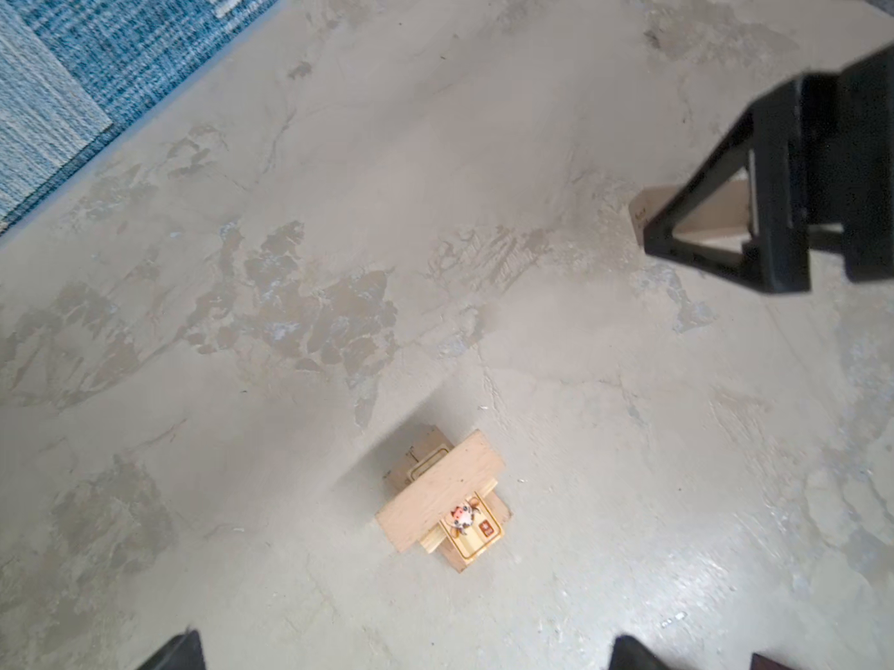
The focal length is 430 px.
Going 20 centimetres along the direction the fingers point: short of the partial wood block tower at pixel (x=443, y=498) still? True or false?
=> False
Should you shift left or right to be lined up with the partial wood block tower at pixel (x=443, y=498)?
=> right
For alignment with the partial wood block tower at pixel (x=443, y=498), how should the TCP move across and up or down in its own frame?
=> Right by 2.3 centimetres, then down by 7.9 centimetres
